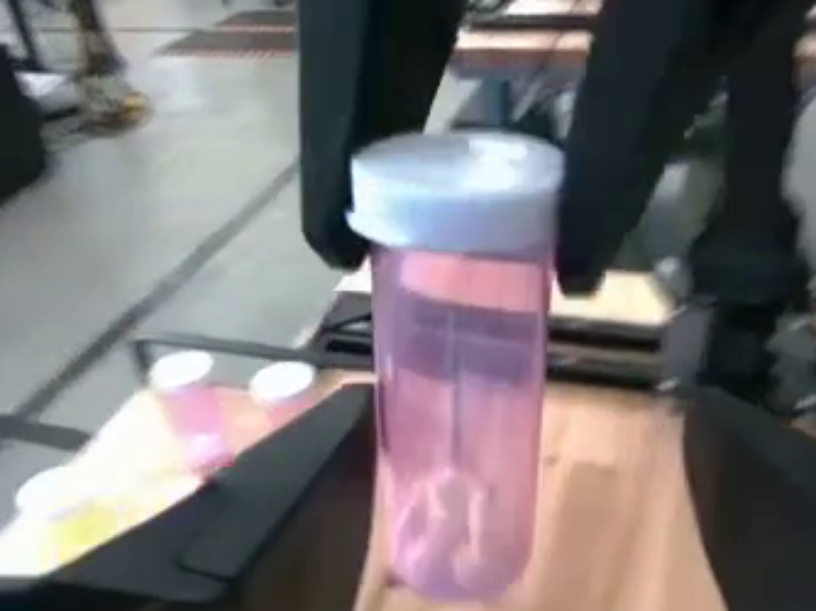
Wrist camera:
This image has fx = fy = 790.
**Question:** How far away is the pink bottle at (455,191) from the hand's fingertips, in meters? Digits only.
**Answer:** 0.036

